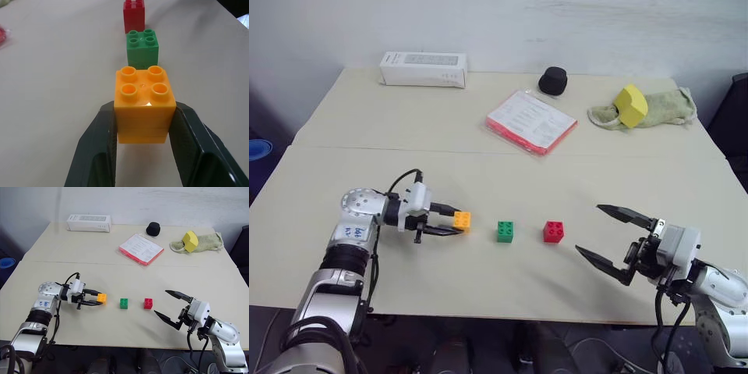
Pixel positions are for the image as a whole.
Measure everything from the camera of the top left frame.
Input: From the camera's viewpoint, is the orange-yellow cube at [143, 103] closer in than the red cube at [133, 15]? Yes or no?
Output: Yes
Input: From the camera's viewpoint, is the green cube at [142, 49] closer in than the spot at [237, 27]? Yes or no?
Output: Yes
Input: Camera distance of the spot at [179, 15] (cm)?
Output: 25.4 cm
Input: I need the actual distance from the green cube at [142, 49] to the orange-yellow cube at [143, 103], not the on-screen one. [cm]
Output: 8.9 cm
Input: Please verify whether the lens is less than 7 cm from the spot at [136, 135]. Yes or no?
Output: No
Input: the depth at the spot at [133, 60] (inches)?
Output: 6.4 in
